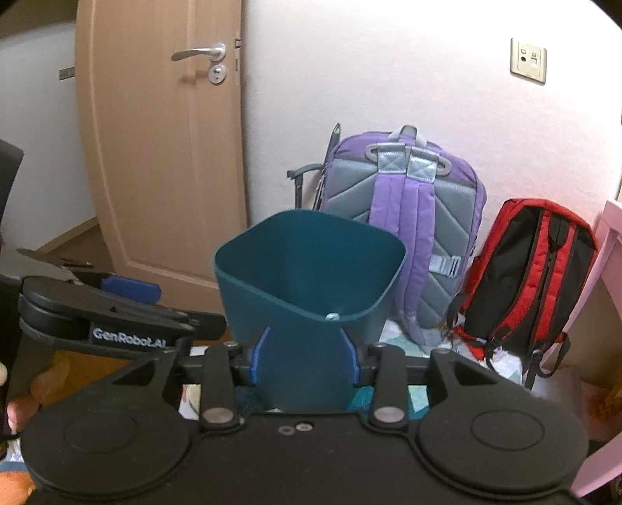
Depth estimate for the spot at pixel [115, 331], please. Around 4.1 inches.
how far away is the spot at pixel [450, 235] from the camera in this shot Around 18.8 inches.
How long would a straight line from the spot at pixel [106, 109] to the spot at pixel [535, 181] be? Around 51.7 inches.
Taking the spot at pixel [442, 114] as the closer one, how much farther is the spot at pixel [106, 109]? Around 9.0 inches.
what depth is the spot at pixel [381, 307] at Around 12.7 inches.
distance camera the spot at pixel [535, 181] Around 18.4 inches.
